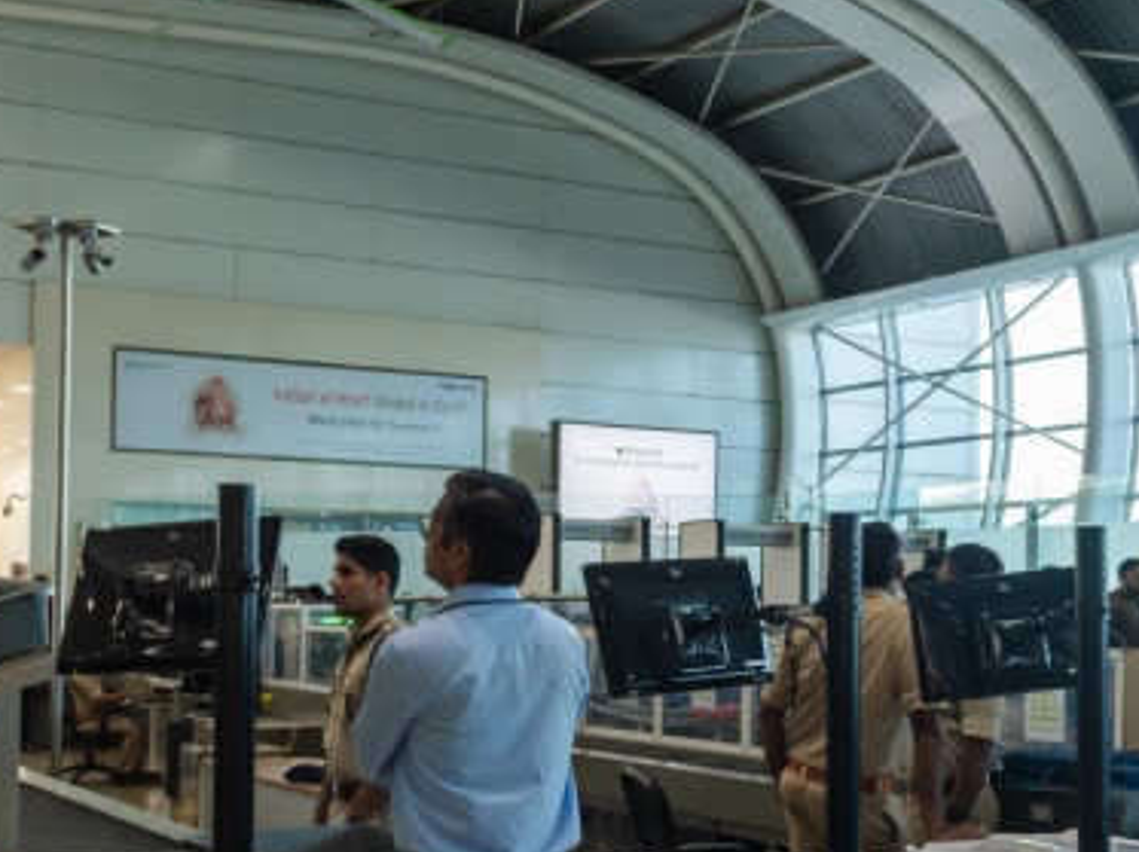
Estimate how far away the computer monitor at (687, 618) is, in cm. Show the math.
Edges: (592, 627), (765, 627)
Actual size ≈ 33.9 cm
Apparent size = 765 - 592 = 173 px
Focal length ≈ 1700 px
Depth = focal length × actual size / apparent size = 1700 × 33.9 / 173 = 333.1 cm
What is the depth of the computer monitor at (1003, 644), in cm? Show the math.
Edges: (913, 635), (1077, 636)
Actual size ≈ 36.1 cm
Apparent size = √((1077 - 913)² + (636 - 635)²) = 164 px
Depth = focal length × actual size / apparent size = 1700 × 36.1 / 164 = 374.2 cm
